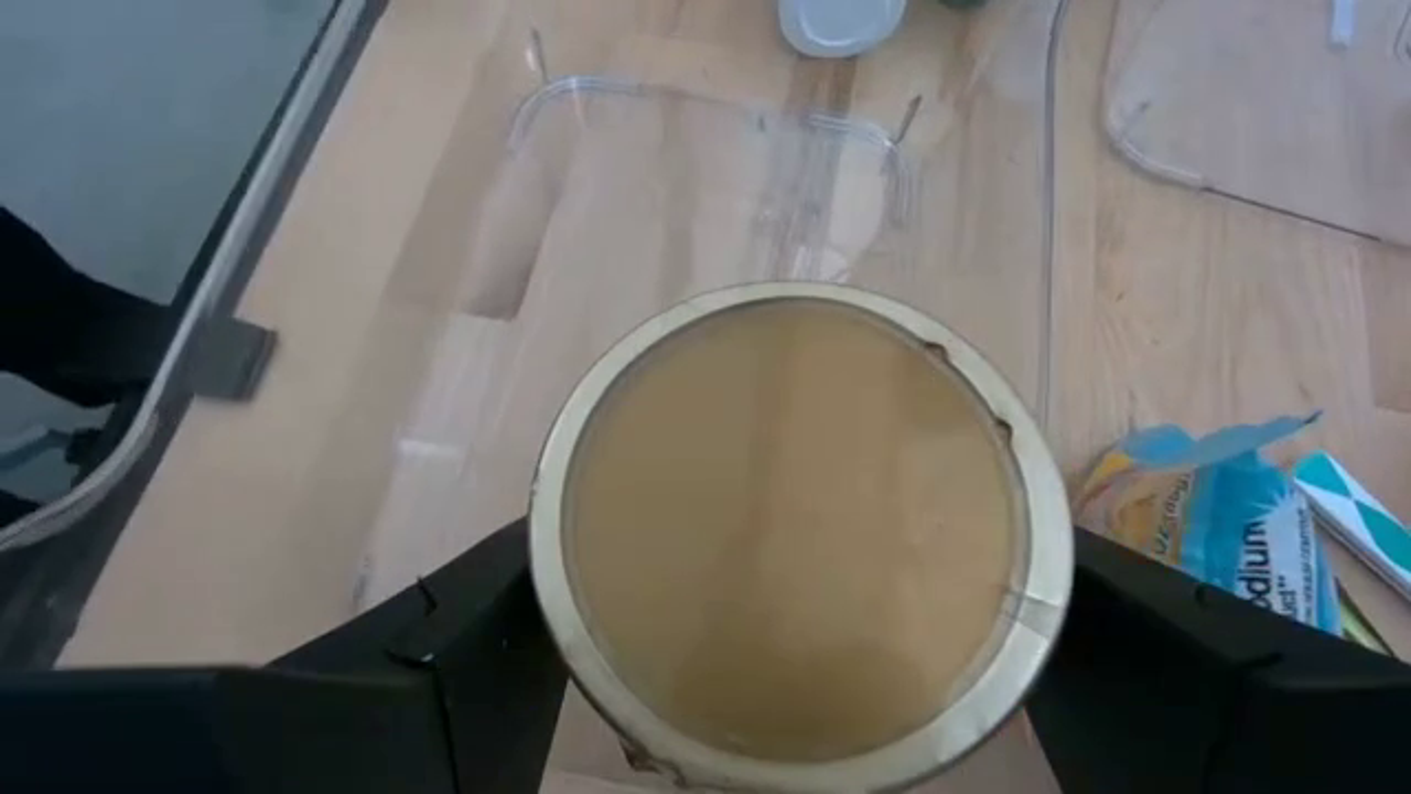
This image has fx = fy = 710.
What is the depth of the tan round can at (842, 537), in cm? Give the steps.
Actual size ≈ 5.7 cm
Edges: (532, 537), (1070, 537)
Apparent size = 1070 − 532 = 538 px
Distance from the camera = focal length × actual size ÷ apparent size = 710 × 5.7 ÷ 538 = 7.5 cm
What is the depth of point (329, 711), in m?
0.045
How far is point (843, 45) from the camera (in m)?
0.265
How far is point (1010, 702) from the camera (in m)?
0.068
